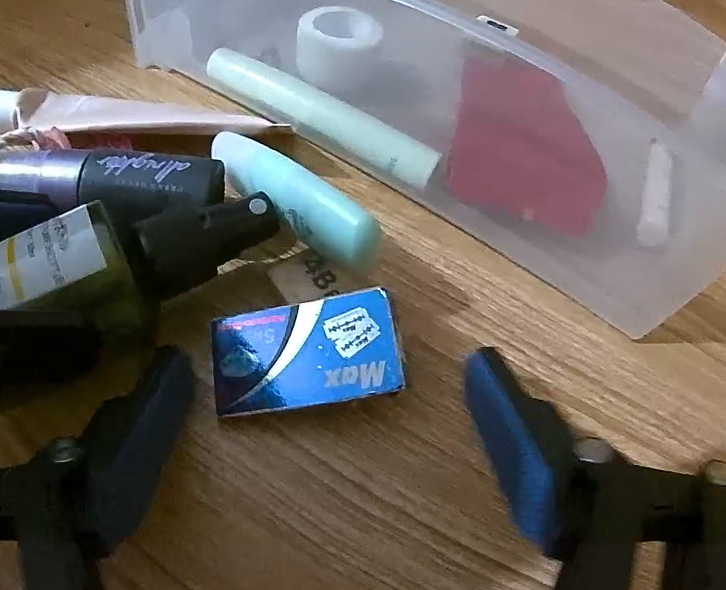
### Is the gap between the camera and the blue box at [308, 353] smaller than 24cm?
Yes.

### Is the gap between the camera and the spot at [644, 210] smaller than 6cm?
No.

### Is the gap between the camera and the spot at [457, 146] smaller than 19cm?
Yes.

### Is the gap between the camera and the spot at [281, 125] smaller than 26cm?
Yes.

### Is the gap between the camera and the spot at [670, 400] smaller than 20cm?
Yes.

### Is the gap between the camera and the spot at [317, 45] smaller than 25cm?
Yes.

